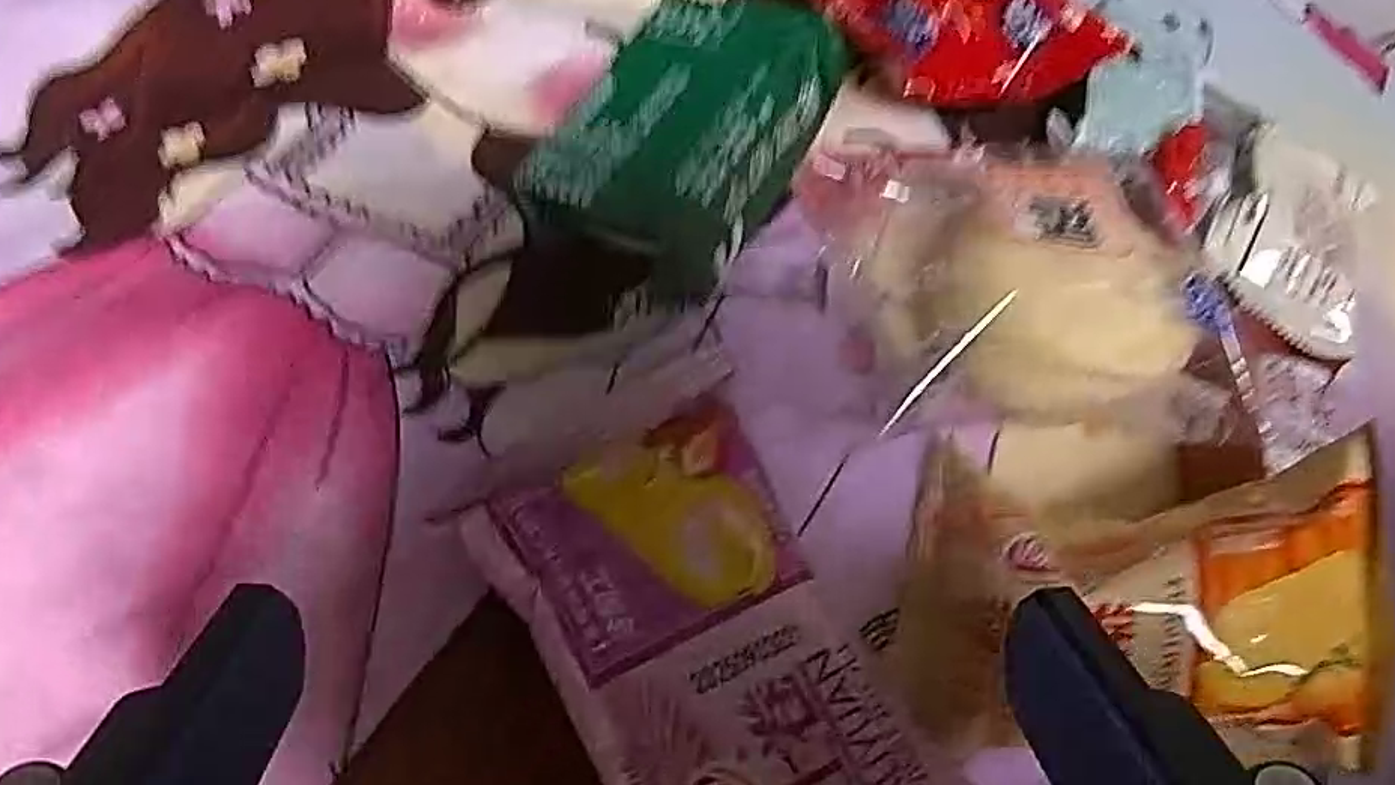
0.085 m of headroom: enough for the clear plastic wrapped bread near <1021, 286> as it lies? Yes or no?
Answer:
Yes.
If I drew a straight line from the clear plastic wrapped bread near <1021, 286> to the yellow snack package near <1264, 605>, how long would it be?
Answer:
I'd say 0.076 m.
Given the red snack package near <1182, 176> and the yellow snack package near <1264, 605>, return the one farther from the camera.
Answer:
The red snack package, I'd say.
